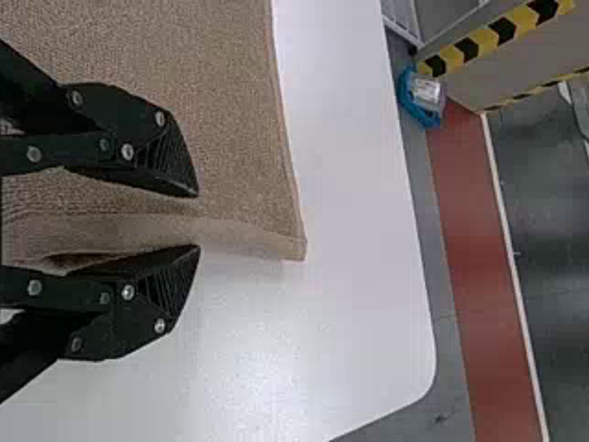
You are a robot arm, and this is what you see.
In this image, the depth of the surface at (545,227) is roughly 3.3 metres.
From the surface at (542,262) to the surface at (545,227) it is 0.4 metres.
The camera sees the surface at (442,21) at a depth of 2.1 metres.
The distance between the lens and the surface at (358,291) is 0.3 metres.
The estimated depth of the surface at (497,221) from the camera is 2.6 metres.
